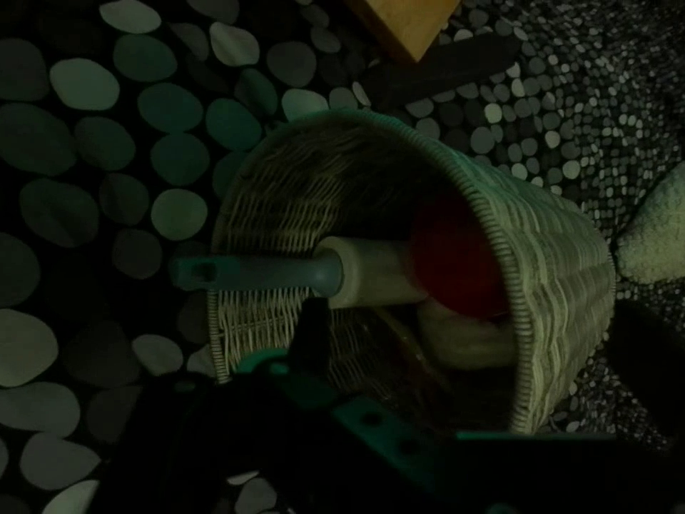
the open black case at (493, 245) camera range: not in the image
